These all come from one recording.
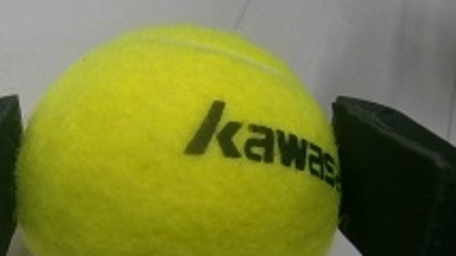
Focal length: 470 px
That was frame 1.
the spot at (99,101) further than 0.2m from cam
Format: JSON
{"answer": false}
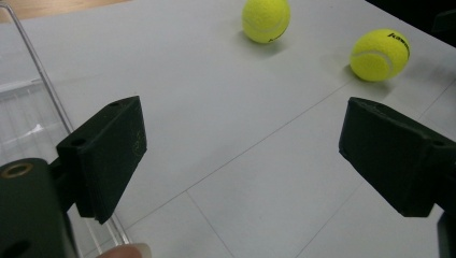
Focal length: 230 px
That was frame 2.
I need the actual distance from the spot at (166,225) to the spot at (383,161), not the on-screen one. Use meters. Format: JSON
{"answer_m": 0.147}
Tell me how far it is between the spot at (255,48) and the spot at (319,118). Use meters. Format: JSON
{"answer_m": 0.135}
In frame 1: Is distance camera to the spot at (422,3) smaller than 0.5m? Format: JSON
{"answer": true}
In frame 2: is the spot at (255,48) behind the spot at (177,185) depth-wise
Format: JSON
{"answer": true}
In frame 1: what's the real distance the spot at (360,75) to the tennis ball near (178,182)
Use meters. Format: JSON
{"answer_m": 0.150}
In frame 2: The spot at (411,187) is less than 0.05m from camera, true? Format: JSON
{"answer": false}
